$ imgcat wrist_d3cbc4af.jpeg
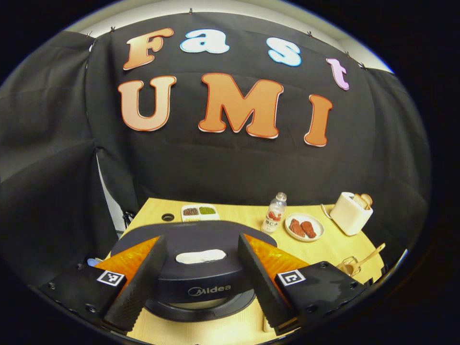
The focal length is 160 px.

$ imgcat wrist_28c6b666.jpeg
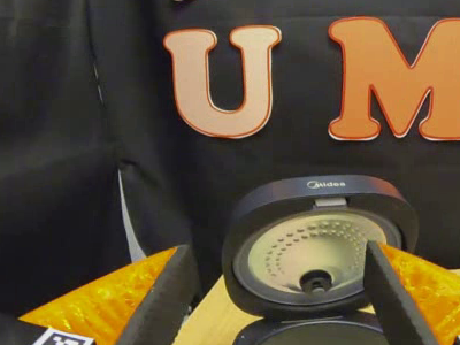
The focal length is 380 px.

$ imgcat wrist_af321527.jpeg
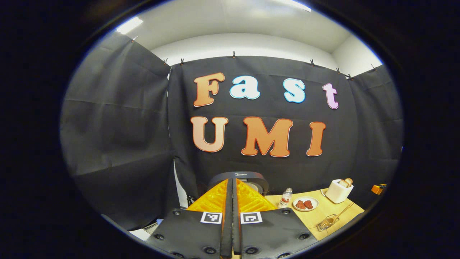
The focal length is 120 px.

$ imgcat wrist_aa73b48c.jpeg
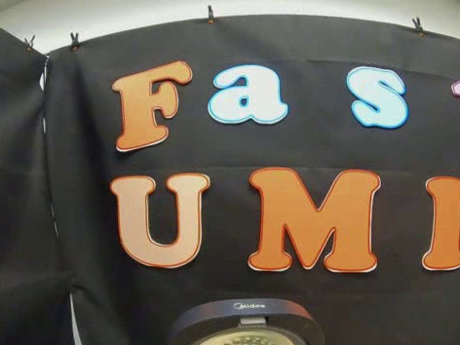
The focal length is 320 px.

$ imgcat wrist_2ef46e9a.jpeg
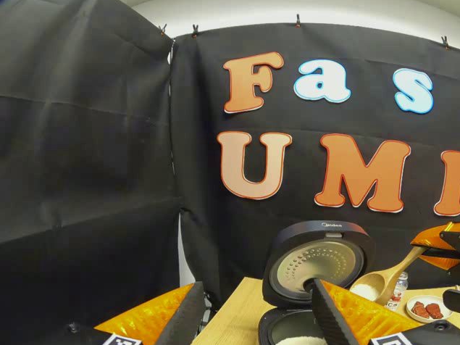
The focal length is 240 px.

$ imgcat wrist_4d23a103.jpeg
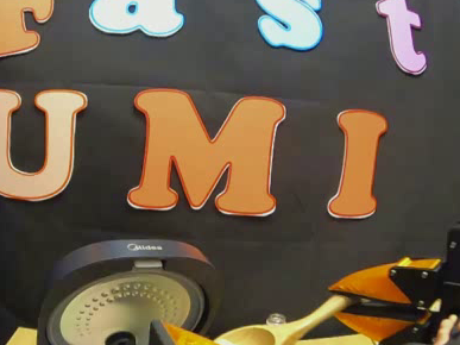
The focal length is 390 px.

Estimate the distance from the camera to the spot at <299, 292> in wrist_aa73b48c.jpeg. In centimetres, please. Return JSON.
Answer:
{"answer_cm": 73.4}
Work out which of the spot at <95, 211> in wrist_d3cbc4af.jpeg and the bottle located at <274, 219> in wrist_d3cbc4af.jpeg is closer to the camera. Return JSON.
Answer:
{"answer": "bottle located at <274, 219> in wrist_d3cbc4af.jpeg"}
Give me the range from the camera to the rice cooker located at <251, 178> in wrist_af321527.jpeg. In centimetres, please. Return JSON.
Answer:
{"answer_cm": 28.2}
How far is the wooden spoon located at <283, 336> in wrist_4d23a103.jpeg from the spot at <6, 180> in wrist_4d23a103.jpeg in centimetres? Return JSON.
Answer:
{"answer_cm": 71.2}
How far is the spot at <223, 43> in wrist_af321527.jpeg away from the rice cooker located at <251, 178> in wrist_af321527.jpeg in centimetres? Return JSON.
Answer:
{"answer_cm": 124.6}
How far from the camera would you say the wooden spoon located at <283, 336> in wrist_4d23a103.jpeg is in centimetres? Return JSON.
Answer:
{"answer_cm": 30.0}
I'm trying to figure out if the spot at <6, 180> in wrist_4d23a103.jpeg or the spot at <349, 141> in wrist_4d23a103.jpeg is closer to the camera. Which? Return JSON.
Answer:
{"answer": "spot at <6, 180> in wrist_4d23a103.jpeg"}
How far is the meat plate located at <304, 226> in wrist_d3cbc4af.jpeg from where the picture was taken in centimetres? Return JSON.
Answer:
{"answer_cm": 56.1}
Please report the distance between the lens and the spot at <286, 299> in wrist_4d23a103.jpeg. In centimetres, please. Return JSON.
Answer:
{"answer_cm": 93.3}
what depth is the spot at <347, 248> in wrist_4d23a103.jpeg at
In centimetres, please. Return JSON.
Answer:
{"answer_cm": 96.3}
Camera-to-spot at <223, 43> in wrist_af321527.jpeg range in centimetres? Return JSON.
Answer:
{"answer_cm": 81.8}
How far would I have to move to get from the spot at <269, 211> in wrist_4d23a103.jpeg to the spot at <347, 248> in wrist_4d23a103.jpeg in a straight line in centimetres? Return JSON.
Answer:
{"answer_cm": 27.1}
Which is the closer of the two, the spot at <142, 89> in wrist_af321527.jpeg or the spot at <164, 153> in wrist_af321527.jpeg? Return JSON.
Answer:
{"answer": "spot at <142, 89> in wrist_af321527.jpeg"}
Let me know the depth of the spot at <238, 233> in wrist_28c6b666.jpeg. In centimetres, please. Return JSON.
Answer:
{"answer_cm": 35.7}
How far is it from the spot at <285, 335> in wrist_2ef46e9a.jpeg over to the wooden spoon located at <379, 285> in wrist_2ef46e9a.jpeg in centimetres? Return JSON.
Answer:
{"answer_cm": 28.0}
